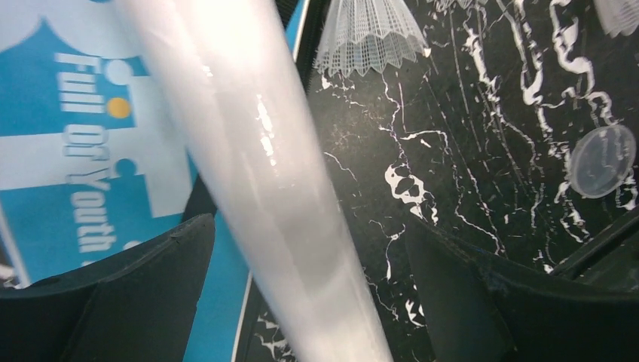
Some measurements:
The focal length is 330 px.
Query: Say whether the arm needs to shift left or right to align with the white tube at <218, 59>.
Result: left
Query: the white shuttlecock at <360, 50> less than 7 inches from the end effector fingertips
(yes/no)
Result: yes
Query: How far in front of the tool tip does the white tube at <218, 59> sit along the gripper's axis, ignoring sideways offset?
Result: 4.3 centimetres
